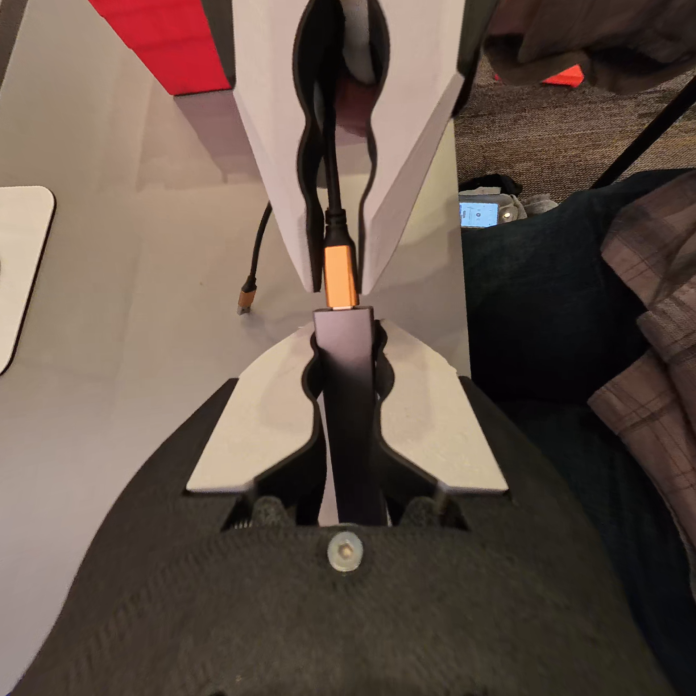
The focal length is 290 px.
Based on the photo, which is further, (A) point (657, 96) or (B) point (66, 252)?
(A) point (657, 96)

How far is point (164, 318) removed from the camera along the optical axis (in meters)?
0.287

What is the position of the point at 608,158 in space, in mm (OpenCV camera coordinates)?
(862, -627, 965)

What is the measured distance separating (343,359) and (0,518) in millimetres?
389

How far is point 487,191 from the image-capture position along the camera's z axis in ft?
2.168

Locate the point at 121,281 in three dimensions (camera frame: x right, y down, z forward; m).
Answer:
(-0.234, -0.069, 0.302)

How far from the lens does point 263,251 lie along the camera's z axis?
286mm

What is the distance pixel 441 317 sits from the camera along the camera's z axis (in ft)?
0.819

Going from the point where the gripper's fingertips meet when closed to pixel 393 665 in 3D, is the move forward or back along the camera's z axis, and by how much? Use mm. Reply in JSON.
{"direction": "back", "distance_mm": 105}

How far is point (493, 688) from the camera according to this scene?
3.6 cm

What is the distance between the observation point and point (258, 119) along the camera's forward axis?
0.088 m

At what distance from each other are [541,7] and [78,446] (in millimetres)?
463

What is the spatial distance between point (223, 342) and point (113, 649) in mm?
253

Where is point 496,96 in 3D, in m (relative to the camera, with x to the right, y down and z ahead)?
(0.543, -0.923, 1.071)

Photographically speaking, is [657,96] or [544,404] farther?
[657,96]

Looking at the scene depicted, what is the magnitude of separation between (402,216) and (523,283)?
26.1cm

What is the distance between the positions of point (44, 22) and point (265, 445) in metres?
0.695

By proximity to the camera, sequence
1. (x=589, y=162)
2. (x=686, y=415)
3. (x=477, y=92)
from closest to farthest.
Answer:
(x=686, y=415) < (x=589, y=162) < (x=477, y=92)

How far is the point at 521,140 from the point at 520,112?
0.118m

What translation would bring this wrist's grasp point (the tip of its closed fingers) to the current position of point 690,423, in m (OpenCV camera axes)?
(0.229, 0.061, 0.053)

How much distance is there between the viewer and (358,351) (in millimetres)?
106

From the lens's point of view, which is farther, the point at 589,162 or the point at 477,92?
the point at 477,92

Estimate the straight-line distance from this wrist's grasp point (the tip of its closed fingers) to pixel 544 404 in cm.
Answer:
25.8

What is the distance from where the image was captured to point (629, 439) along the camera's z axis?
0.222 meters

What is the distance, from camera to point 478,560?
0.048 metres

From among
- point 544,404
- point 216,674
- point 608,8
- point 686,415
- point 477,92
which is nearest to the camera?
point 216,674

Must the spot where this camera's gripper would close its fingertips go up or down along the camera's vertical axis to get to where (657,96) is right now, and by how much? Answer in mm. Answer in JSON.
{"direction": "up", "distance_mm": 835}
